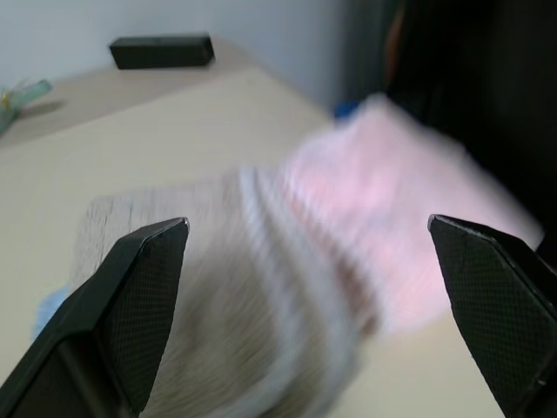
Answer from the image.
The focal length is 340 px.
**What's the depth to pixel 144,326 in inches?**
around 2.8 inches

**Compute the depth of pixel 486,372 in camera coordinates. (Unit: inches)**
around 2.9 inches

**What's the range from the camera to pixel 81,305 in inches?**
around 2.4 inches

